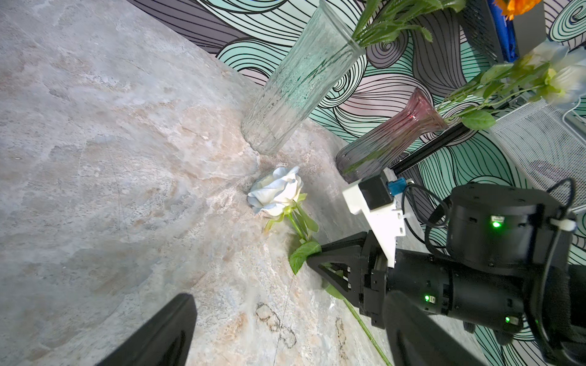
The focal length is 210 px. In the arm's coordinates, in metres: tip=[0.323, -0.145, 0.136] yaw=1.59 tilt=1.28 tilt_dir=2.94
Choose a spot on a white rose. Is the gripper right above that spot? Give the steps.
White rose: pixel (275, 191)
Spot straight below the gripper: (195, 340)
Offset right in the picture ≈ 0.045 m
Offset up in the picture ≈ 0.149 m
Picture right, in the arm's axes = (cos(yaw), sin(yaw)) = (cos(1.59), sin(1.59)) = (-0.019, 1.000)
Picture up, in the arm's axes = (-sin(yaw), cos(yaw)) = (-1.000, -0.019)
Move = offset right * picture right + offset up * picture up = 0.045 * (-0.019, 1.000) + 0.149 * (-1.000, -0.019) = (-0.150, 0.042) m
Goal = tip + move = (0.323, -0.145) + (-0.150, 0.042) = (0.173, -0.103) m
Length of the move = sqrt((-0.150)^2 + 0.042^2) = 0.156 m
Lined up (within 0.02 m)? 0.156 >= 0.02, so no
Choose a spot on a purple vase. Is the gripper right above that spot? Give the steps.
Purple vase: pixel (361, 160)
Spot straight below the gripper: (195, 340)
Offset right in the picture ≈ 0.258 m
Offset up in the picture ≈ 0.334 m
Picture right, in the arm's axes = (cos(yaw), sin(yaw)) = (cos(1.59), sin(1.59)) = (-0.019, 1.000)
Picture up, in the arm's axes = (-sin(yaw), cos(yaw)) = (-1.000, -0.019)
Move = offset right * picture right + offset up * picture up = 0.258 * (-0.019, 1.000) + 0.334 * (-1.000, -0.019) = (-0.339, 0.252) m
Goal = tip + move = (0.323, -0.145) + (-0.339, 0.252) = (-0.016, 0.107) m
Length of the move = sqrt((-0.339)^2 + 0.252^2) = 0.422 m
Lined up (within 0.02 m)? 0.422 >= 0.02, so no
